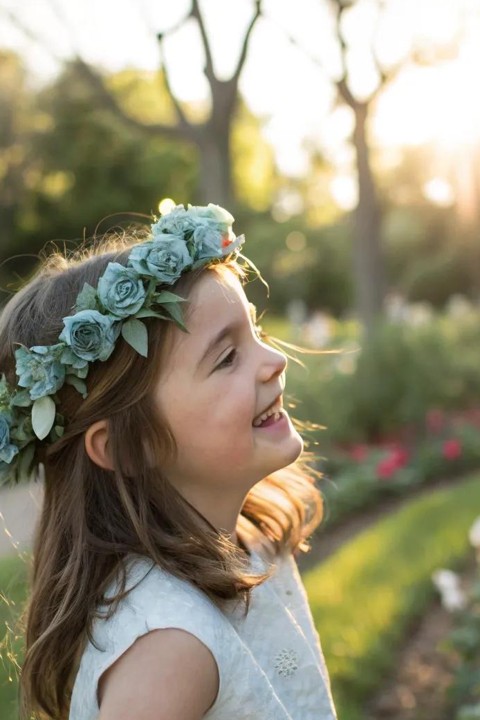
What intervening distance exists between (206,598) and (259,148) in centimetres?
2786

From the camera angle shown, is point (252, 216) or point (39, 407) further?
point (252, 216)

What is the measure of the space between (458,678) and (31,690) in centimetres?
195

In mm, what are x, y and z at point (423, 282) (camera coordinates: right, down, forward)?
(6295, -2645, 30650)

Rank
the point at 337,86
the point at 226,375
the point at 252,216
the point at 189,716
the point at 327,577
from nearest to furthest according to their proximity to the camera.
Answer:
1. the point at 189,716
2. the point at 226,375
3. the point at 327,577
4. the point at 337,86
5. the point at 252,216

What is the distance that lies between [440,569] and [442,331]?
6927mm

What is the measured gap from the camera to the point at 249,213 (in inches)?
1182

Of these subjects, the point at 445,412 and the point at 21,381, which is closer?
the point at 21,381

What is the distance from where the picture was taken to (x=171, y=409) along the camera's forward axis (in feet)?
4.84

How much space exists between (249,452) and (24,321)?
0.46 meters

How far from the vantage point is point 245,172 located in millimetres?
28570

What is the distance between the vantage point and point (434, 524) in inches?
224

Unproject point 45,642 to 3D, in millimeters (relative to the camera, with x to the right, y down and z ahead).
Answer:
(-312, 456, 1460)

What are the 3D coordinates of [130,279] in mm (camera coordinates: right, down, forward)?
(-183, -134, 1501)

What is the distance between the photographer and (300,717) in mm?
1529

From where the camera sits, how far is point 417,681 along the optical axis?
11.5ft

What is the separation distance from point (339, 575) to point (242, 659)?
3.49 m

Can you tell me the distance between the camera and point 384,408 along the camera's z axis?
8881 millimetres

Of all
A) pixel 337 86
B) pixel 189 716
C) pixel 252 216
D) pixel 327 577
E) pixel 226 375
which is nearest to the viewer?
pixel 189 716

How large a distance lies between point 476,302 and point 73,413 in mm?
25905

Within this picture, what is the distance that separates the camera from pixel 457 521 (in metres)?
5.62

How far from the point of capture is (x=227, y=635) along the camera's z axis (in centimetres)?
133

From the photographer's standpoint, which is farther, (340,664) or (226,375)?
(340,664)
